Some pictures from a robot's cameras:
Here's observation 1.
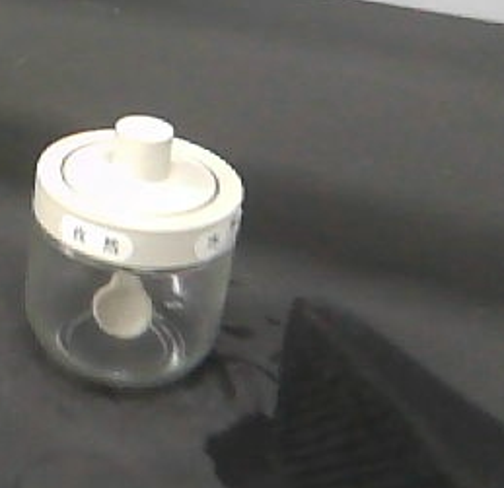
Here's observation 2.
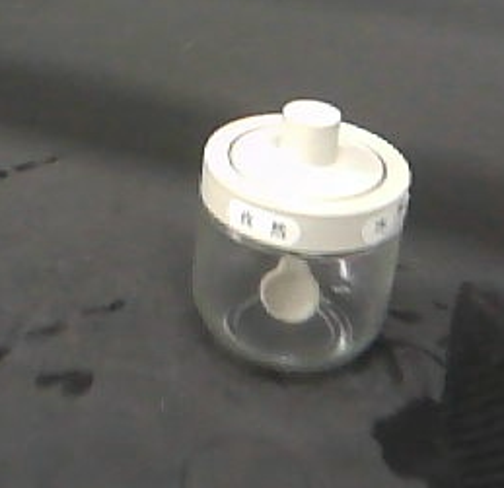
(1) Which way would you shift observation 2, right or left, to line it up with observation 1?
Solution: left
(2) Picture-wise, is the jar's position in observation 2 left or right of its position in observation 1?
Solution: right
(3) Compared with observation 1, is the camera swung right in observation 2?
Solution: no
